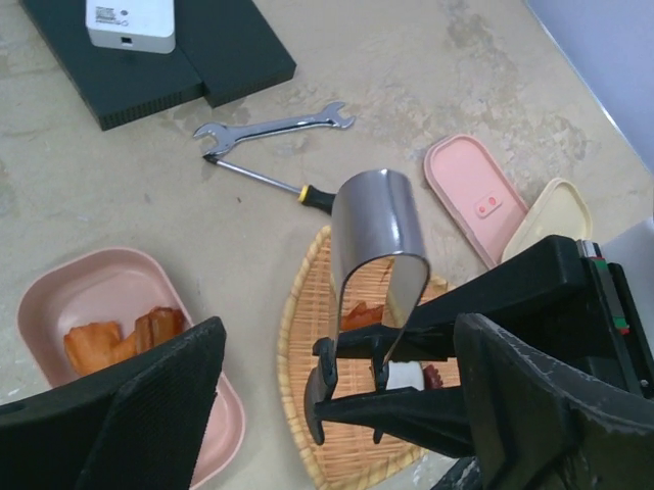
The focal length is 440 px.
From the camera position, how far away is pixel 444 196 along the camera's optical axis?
1.611ft

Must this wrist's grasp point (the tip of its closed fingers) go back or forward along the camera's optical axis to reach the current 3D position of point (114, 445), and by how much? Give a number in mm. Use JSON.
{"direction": "back", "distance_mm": 62}

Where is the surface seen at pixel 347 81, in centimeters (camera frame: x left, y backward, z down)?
(-2.6, -51.6, -19.2)

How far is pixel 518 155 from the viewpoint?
55.7 centimetres

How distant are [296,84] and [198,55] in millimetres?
106

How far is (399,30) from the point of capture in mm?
564

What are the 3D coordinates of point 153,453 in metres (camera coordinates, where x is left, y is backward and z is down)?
(0.038, -0.101, 0.047)

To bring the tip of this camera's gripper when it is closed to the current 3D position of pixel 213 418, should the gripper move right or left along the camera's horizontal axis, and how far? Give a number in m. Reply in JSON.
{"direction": "left", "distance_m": 0.097}

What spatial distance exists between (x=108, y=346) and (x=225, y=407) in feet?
0.331

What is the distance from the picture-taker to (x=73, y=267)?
34.8 cm

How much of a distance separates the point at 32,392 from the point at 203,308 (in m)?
0.134

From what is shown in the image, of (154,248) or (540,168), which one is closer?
(154,248)

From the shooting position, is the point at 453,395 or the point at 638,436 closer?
the point at 638,436

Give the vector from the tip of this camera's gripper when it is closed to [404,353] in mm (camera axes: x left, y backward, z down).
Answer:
(-31, -63, 27)

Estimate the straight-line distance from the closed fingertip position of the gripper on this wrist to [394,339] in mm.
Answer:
51

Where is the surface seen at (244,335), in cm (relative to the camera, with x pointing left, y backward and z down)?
(7.2, -39.9, 8.0)

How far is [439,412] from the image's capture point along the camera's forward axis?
0.167 m

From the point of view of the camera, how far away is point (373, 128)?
50.5cm

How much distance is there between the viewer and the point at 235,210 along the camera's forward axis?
16.98 inches

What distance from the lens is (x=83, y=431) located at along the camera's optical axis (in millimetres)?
77

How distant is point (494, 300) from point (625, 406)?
0.332 ft

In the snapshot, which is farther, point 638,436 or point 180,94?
point 180,94

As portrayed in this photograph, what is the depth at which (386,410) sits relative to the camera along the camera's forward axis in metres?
0.177

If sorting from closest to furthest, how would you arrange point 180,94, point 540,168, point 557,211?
1. point 180,94
2. point 557,211
3. point 540,168

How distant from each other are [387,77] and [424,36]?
0.325 ft

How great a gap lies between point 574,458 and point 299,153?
1.396 feet

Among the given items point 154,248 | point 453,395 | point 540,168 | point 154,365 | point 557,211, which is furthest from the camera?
point 540,168
